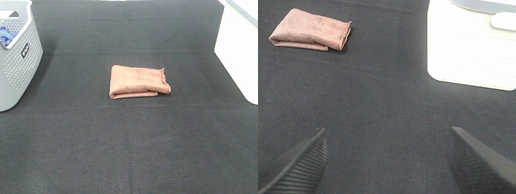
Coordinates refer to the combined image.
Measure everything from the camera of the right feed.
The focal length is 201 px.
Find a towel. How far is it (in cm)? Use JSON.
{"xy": [310, 30], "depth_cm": 43.4}
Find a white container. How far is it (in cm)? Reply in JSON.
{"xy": [471, 44], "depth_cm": 34.1}
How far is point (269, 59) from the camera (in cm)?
42.5
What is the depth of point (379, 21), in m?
0.533
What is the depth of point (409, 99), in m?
0.394
